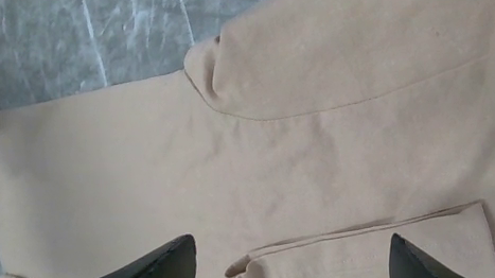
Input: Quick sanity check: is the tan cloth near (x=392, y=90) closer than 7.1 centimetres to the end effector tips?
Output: no
